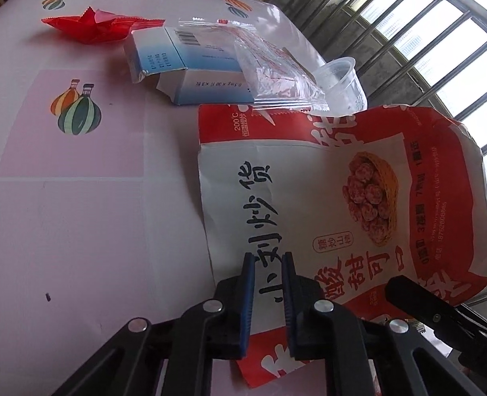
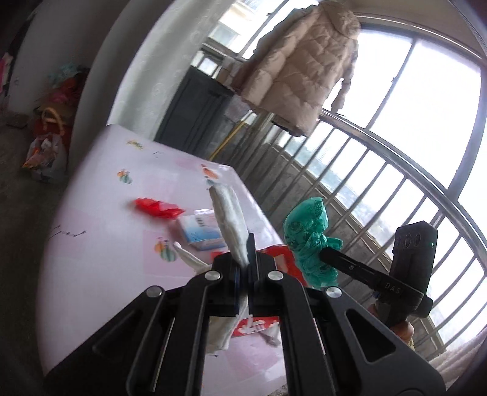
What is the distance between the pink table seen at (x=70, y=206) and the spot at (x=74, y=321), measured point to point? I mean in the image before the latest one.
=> 5.3 cm
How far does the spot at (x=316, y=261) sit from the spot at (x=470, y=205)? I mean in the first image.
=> 10.0 cm
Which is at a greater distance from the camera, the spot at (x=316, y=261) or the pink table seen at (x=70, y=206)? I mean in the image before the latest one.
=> The spot at (x=316, y=261)
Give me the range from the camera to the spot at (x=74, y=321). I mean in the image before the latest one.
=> 7.6 cm
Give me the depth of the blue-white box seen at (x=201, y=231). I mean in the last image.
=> 35.3 cm
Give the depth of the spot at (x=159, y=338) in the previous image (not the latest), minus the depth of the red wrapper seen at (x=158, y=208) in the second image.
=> -27.9 cm
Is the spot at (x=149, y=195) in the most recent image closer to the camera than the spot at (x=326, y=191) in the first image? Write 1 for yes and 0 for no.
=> 0
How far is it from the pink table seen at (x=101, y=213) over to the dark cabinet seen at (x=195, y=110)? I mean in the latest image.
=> 82.4 cm
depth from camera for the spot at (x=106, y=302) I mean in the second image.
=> 16.4 cm
